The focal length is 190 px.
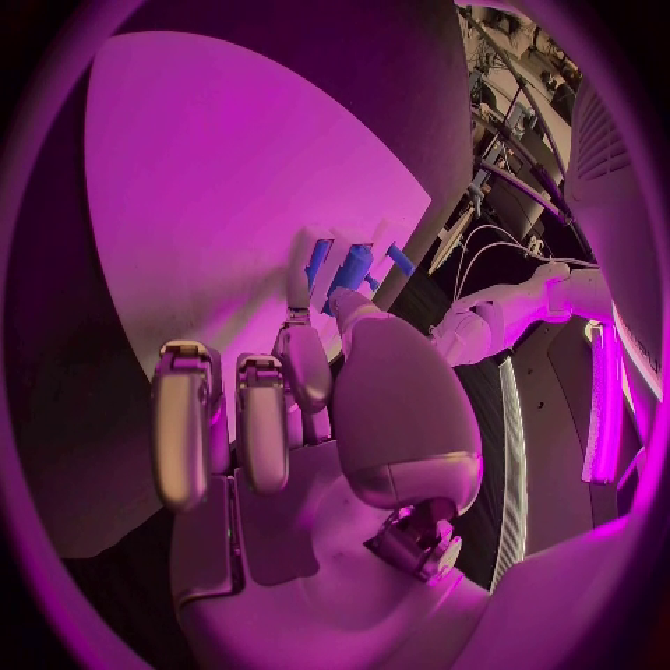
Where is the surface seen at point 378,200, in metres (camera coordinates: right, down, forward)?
(0.048, -0.105, 0.162)

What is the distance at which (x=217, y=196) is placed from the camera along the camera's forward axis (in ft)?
0.21

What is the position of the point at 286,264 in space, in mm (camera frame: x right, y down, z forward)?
(-31, -41, 131)

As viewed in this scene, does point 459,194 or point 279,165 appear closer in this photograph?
point 279,165

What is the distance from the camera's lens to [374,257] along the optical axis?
0.24 m

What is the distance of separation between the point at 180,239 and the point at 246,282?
5.1 centimetres

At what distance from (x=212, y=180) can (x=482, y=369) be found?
2.58m

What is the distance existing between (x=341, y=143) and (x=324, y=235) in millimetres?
52

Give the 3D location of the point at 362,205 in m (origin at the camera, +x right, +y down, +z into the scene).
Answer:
(0.029, -0.092, 0.151)

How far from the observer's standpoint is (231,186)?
0.222 ft

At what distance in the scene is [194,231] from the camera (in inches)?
2.63

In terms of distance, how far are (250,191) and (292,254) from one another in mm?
55

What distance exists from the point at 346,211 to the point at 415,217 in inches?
7.65

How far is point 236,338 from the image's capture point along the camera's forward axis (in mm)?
139

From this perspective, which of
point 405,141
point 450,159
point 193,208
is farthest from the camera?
point 450,159

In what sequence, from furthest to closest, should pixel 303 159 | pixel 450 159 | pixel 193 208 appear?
pixel 450 159 → pixel 303 159 → pixel 193 208

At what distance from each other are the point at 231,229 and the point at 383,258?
23.3 cm

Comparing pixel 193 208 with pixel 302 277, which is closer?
pixel 193 208

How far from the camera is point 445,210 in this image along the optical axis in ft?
1.37

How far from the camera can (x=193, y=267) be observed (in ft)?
0.25

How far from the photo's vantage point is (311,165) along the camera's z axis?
3.58 inches

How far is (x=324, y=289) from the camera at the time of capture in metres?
0.17
